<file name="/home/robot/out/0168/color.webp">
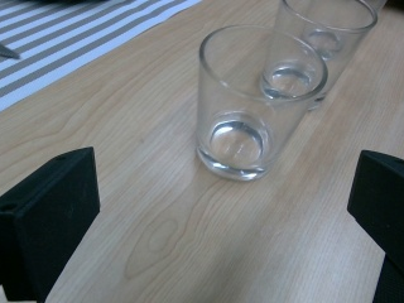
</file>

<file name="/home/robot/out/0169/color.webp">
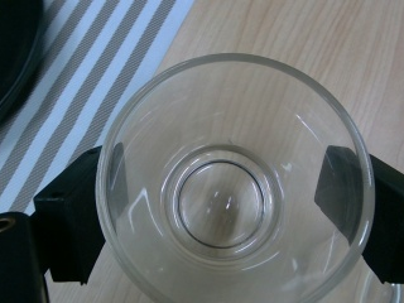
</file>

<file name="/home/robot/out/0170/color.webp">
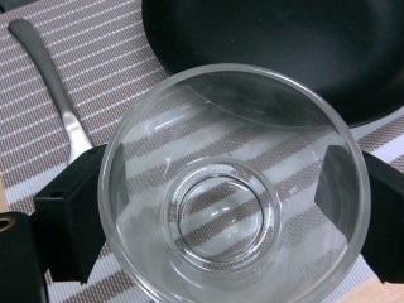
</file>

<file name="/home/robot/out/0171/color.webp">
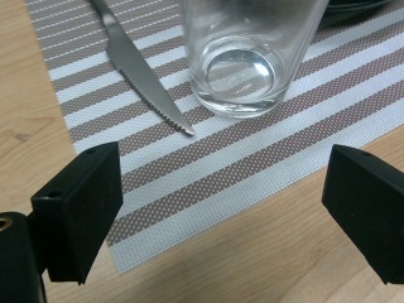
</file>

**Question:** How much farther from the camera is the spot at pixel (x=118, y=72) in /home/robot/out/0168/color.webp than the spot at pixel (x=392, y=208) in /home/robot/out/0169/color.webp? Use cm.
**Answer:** 19.9

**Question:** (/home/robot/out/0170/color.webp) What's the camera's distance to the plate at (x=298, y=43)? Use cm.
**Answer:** 20.5

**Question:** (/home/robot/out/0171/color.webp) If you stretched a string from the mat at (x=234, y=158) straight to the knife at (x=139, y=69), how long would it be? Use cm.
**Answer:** 9.2

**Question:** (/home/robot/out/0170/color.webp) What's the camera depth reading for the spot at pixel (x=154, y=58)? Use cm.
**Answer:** 20.9

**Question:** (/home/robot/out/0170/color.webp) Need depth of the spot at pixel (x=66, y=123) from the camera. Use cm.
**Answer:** 18.6

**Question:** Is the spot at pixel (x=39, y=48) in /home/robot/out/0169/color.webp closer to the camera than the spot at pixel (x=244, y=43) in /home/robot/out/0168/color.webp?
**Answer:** no

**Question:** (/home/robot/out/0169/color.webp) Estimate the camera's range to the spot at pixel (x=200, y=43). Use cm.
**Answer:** 21.6

